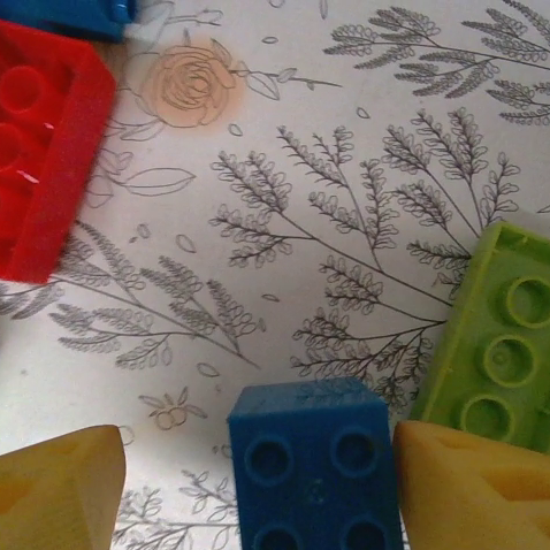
Query: Toward the red lego seen at (5,181): must the blue lego seen at (312,451) shift left or right in the frame?
[A] left [B] right
Result: A
Query: Compared to the blue lego seen at (312,451), which way vertically is the red lego seen at (5,181) in the image, down or up?
[A] down [B] up
Result: B
